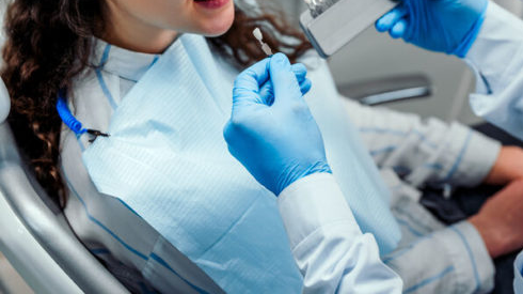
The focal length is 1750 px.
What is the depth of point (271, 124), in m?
1.735
